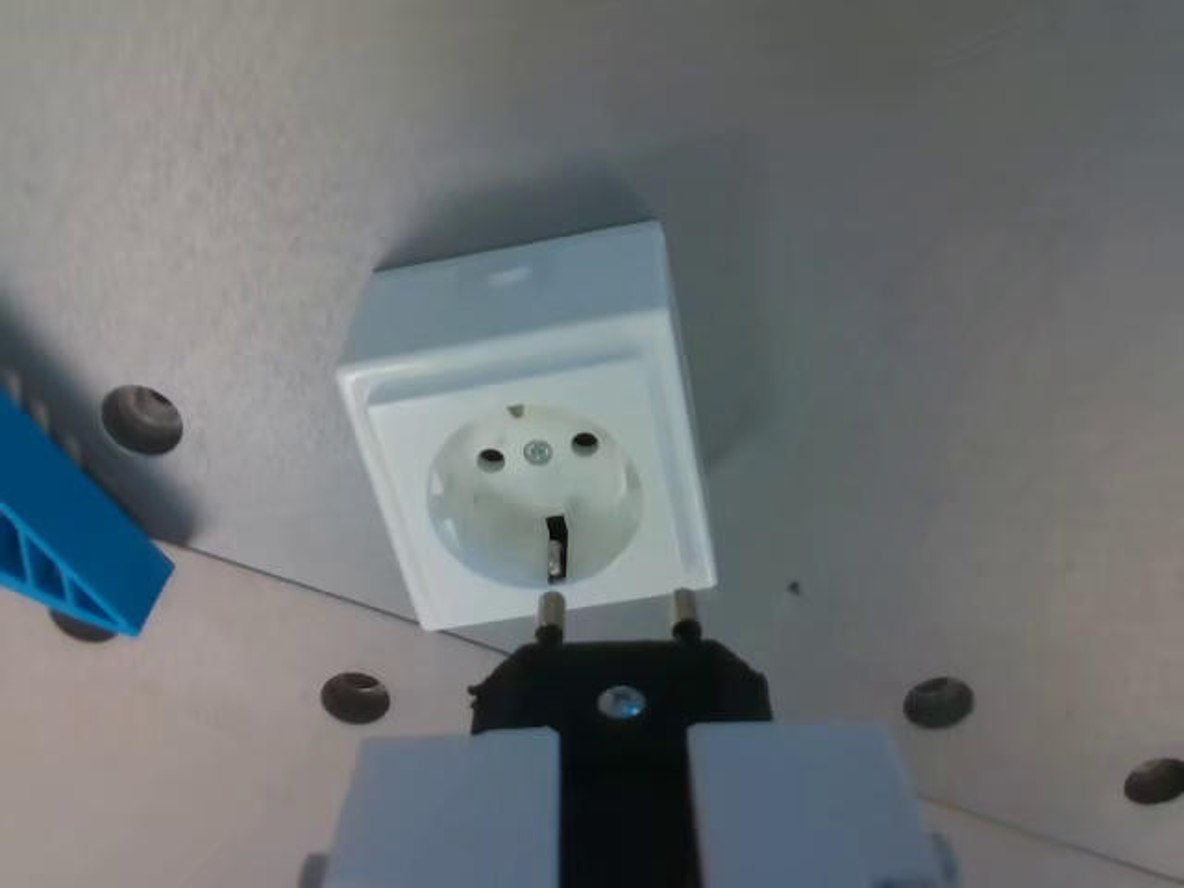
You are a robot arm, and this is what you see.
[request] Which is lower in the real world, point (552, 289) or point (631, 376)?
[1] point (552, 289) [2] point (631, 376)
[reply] [1] point (552, 289)
